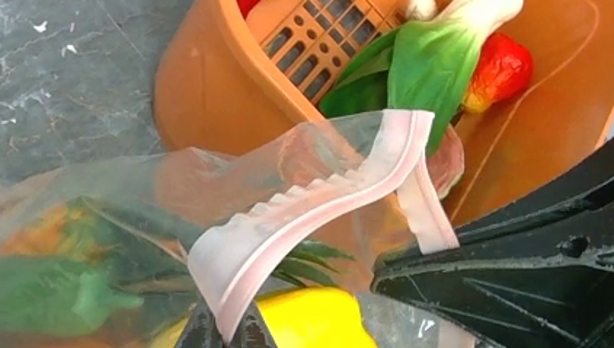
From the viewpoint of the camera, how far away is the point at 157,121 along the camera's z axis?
17.94 inches

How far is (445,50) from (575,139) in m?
0.12

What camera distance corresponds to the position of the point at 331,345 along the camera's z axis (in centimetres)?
23.0

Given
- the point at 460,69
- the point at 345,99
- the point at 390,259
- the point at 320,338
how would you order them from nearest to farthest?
the point at 320,338 → the point at 390,259 → the point at 345,99 → the point at 460,69

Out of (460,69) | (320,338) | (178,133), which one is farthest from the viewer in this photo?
(460,69)

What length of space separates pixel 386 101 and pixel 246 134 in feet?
0.45

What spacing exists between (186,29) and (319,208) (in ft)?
0.86

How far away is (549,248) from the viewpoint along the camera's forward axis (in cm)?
22.6

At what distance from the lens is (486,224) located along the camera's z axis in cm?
24.8

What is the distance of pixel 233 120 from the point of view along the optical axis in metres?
0.37

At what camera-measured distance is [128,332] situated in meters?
0.22

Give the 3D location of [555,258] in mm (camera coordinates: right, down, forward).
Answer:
(84, 29, 222)

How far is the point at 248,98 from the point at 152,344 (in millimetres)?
165

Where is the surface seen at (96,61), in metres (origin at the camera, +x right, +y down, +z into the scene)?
(-0.154, -0.082, 0.454)

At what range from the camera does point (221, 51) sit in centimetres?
33.9

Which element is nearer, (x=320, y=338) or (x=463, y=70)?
(x=320, y=338)

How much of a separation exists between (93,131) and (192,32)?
116 millimetres

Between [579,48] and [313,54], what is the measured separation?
0.24 meters

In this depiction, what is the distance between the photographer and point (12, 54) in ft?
1.38

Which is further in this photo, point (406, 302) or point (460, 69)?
point (460, 69)

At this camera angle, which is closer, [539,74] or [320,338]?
[320,338]

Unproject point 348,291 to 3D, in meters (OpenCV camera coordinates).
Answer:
(0.016, 0.048, 0.257)

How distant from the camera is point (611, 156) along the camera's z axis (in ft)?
0.75
